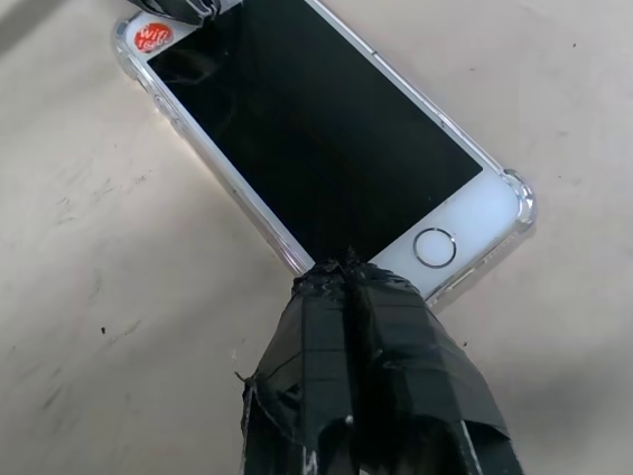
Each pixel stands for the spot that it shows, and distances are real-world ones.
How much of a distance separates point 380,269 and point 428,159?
3.0cm

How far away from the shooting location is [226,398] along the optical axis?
95mm

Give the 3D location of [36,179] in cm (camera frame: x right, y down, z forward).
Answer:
(-7.5, -1.5, 11.4)

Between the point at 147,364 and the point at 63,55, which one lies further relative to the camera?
the point at 63,55

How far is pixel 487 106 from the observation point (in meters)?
0.117

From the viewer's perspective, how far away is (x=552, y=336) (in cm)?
9.8

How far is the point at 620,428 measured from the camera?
0.091 metres

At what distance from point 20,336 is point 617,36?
0.171m

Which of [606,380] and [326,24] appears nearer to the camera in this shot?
[606,380]

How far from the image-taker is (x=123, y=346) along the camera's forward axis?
9.9 cm

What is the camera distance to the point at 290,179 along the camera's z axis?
0.355 feet

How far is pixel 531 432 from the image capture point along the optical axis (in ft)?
0.299

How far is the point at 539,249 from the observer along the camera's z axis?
0.344 feet

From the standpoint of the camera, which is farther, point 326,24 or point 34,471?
point 326,24

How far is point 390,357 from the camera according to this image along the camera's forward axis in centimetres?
6.2

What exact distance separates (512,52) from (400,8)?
33 millimetres

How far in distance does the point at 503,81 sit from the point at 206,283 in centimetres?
9.3

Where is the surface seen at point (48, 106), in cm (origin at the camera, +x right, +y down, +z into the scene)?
(-7.6, -3.7, 12.2)

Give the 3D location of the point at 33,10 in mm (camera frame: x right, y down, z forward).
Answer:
(-88, -70, 133)

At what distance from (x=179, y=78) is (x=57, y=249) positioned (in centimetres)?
5.5

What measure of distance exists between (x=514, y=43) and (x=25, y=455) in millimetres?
157
